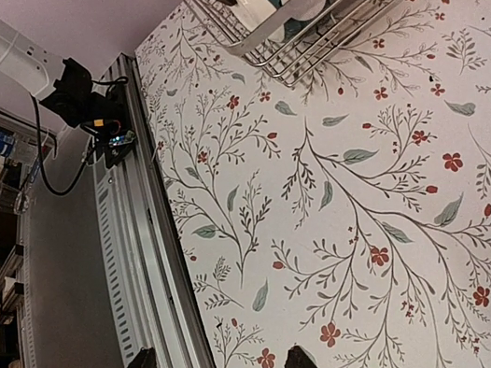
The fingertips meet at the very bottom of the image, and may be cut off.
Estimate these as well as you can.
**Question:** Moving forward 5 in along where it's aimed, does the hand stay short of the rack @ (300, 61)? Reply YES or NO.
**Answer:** YES

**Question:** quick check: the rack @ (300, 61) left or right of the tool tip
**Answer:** right

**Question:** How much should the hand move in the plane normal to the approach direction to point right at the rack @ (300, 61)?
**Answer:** right 3.8 in / up 3.5 in

